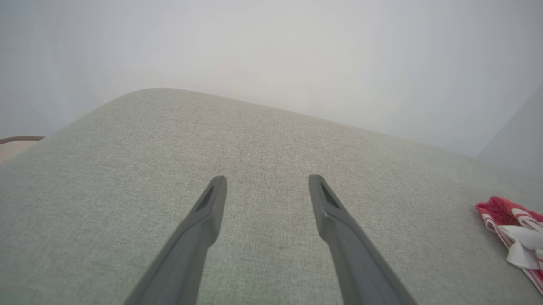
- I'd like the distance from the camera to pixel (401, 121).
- roughly 62.7 cm
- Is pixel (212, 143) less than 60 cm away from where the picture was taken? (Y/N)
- Y
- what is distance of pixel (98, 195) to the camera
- roughly 18.7 cm
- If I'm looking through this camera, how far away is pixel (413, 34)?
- roughly 49.7 cm
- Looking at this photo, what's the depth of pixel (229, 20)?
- roughly 51.4 cm
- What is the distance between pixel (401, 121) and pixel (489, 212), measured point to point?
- roughly 45.0 cm
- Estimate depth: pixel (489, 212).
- roughly 22.7 cm
